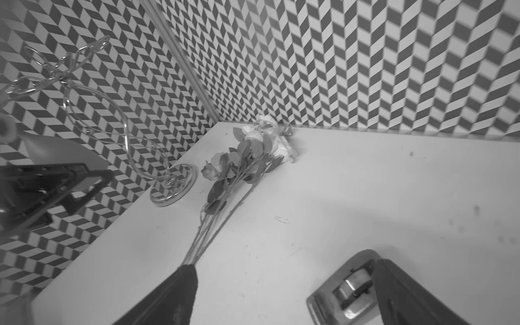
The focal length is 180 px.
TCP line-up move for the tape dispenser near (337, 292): Right by 8.7 cm / down by 14.8 cm.
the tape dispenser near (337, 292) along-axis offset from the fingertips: 7.7 cm.
